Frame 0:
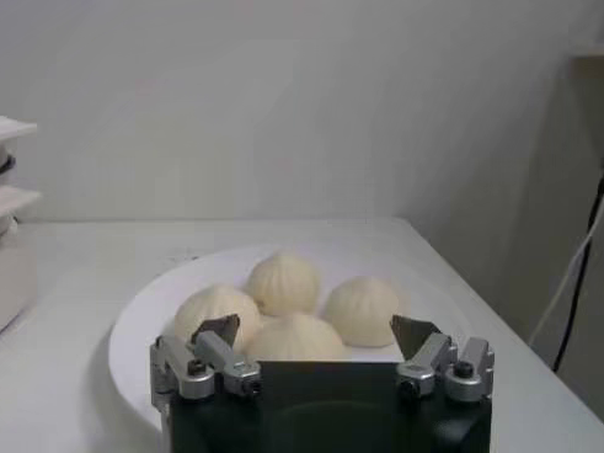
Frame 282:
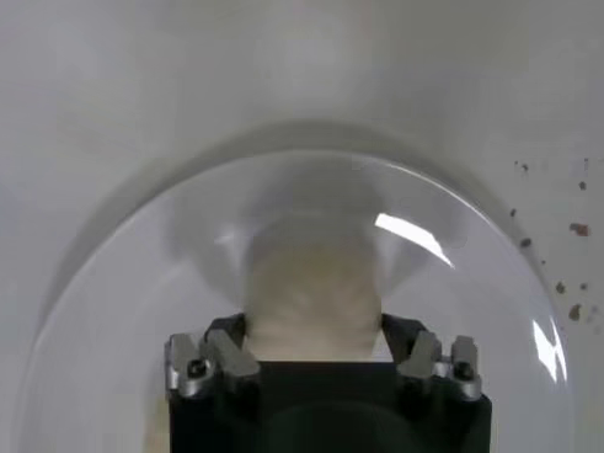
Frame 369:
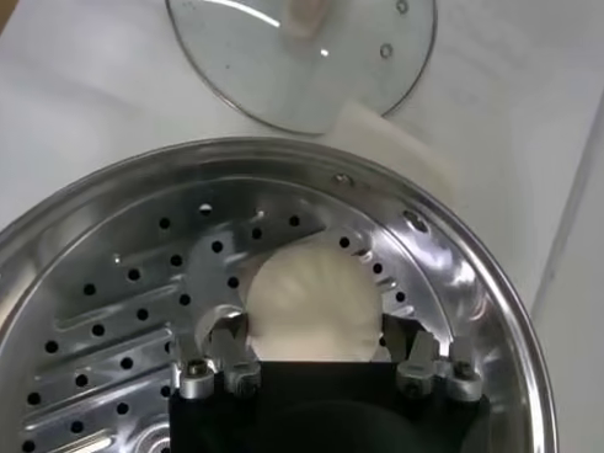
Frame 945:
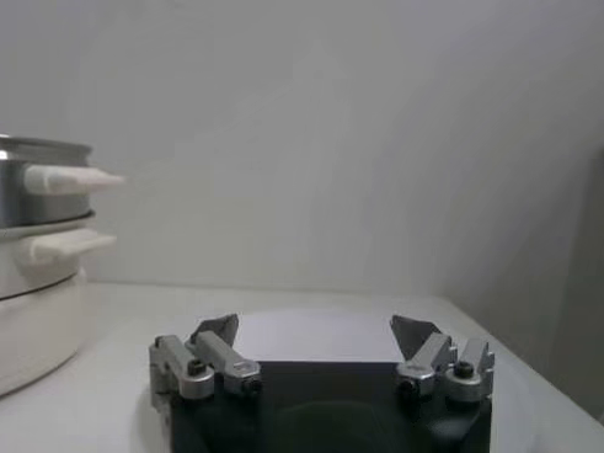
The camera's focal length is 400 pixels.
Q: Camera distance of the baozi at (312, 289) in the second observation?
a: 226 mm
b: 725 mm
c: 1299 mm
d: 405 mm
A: a
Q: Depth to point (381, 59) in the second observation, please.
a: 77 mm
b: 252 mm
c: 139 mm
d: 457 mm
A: b
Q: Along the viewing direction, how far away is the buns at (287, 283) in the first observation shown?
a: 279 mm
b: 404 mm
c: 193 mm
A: b
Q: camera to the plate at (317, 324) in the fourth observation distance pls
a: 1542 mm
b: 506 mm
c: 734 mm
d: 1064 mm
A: b
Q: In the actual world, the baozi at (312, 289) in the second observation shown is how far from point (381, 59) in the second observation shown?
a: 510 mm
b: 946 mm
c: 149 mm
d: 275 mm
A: c
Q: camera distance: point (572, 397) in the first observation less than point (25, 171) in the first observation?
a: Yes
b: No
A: a
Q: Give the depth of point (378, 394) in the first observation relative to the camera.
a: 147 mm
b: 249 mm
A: a
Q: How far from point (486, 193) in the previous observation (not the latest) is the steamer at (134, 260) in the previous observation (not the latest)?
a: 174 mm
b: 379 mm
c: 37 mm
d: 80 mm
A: b
